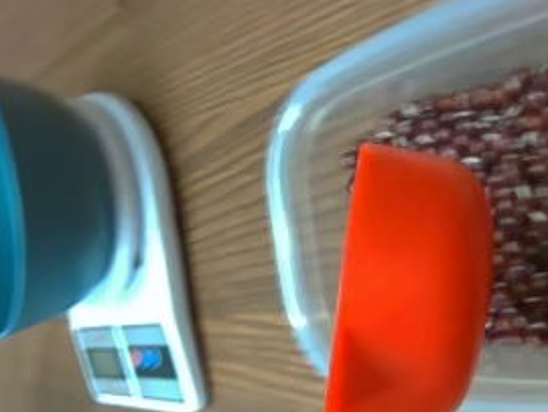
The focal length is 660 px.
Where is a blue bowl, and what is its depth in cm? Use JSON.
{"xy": [19, 161], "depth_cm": 34.6}
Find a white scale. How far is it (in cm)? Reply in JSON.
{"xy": [132, 321], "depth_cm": 44.9}
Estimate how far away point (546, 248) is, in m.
0.215
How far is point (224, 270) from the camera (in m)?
0.402
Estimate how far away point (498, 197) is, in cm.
22.3
